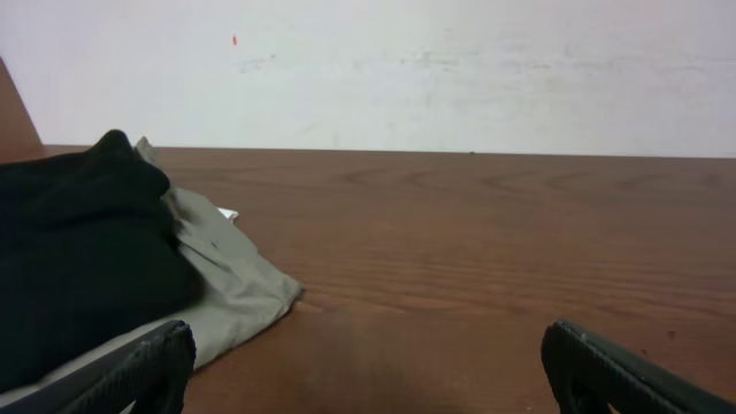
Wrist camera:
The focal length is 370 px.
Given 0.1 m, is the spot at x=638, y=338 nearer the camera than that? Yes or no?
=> no
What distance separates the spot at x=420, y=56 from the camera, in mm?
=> Around 546 mm.
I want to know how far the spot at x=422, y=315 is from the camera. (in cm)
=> It's roughly 31.9 cm from the lens.
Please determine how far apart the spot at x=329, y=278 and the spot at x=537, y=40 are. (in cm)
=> They're about 44.7 cm apart.
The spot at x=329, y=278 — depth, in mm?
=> Around 357 mm.
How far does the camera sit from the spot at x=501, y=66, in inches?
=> 21.6 in, roughly.
